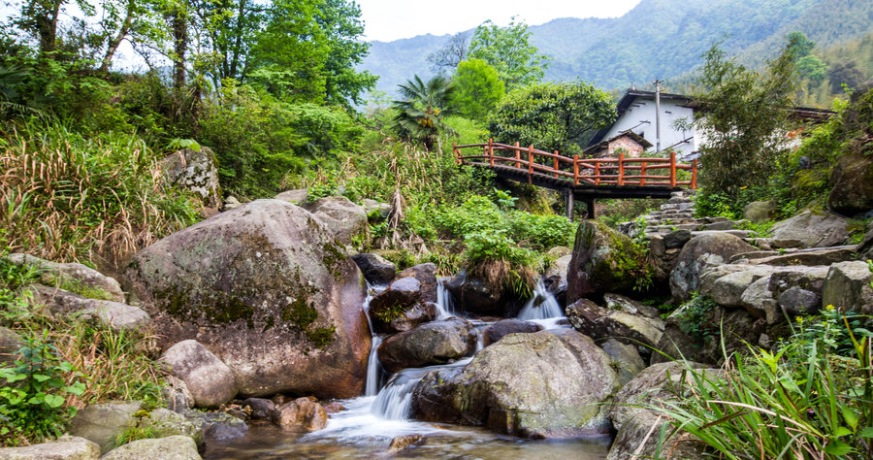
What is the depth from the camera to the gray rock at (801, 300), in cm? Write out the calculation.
Edge pixels: (777, 300), (820, 300)
True size parallel to the image plane ≈ 33.3 cm
Apparent size = 820 − 777 = 43 px
Focal length ≈ 470 px
Distance = focal length × true size / apparent size = 470 × 33.3 / 43 = 364.0 cm
